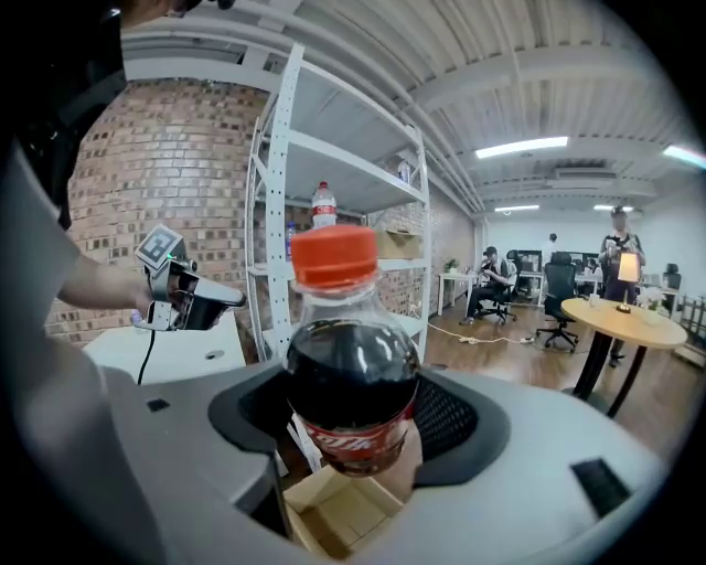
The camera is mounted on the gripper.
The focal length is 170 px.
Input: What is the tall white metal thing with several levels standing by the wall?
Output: a shelving unit
Input: Looking at this photo, is point (355,203) or point (204,263) farther from where the picture was taken?
Output: point (355,203)
Input: Is the camera closer to the dark cola bottle @ (351,371) than to point (210,307)? True or false?
Output: true
Input: Estimate depth: point (253,155). I need it in centimetres. Leave out the unit.
Output: 76.0
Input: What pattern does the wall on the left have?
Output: brick
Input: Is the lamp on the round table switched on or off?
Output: switched on
